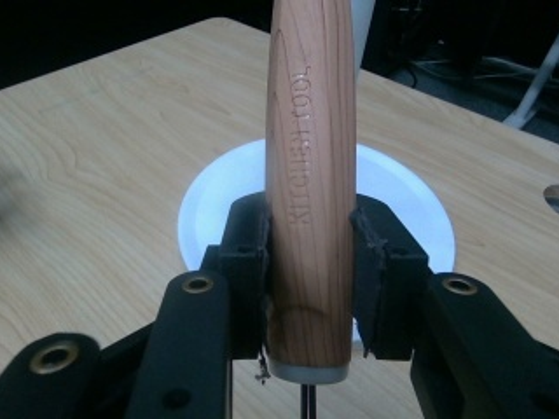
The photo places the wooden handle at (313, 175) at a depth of 9.1 centimetres.
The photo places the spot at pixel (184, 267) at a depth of 27.1 centimetres.
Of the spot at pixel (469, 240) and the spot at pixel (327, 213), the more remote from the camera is the spot at pixel (469, 240).
